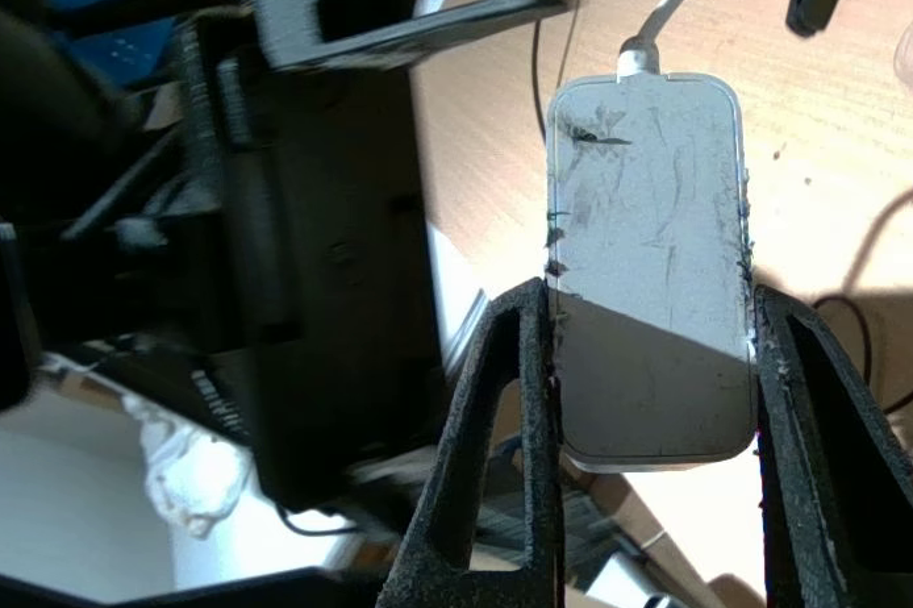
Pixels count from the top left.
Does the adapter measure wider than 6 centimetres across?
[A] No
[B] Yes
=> A
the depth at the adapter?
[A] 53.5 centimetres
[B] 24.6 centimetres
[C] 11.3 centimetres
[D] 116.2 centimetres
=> C
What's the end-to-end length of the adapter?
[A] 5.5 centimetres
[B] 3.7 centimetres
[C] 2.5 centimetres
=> A
